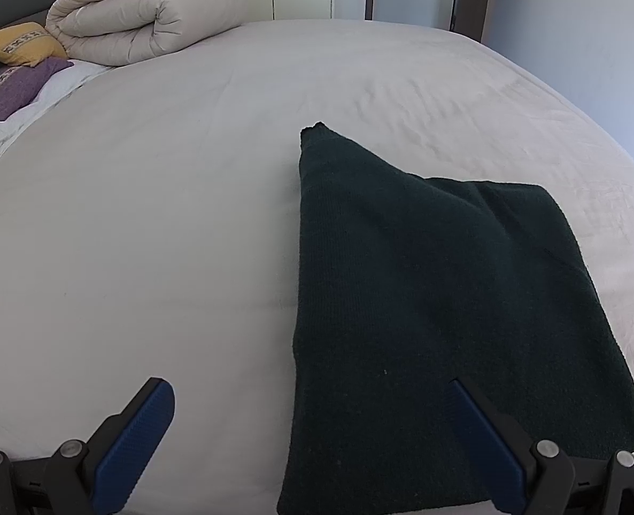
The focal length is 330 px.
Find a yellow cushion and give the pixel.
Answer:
[22,44]

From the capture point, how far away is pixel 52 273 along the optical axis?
247 millimetres

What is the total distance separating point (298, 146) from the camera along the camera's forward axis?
0.372 meters

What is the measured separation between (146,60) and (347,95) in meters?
0.758

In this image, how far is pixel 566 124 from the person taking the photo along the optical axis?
50.1cm

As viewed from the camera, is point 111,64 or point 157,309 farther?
point 111,64

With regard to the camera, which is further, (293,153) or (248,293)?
(293,153)

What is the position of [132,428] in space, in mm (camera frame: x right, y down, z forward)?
(-50, 46, 70)

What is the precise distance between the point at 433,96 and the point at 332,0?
1.842m

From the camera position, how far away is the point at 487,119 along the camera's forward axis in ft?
1.521

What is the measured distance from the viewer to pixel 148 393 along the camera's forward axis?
0.087 metres

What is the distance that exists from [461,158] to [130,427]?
415 mm

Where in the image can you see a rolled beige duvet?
(147, 15)

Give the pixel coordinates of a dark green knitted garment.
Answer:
(420, 319)

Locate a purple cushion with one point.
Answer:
(6, 90)

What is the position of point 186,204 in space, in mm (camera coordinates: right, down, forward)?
(-128, -54, 304)

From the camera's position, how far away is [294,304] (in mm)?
232

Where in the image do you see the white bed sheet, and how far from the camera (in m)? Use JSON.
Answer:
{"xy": [147, 234], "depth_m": 0.278}

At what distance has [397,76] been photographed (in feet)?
1.881

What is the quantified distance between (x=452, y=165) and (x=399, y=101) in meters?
0.188

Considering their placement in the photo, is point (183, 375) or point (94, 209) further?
point (94, 209)

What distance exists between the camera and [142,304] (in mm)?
228
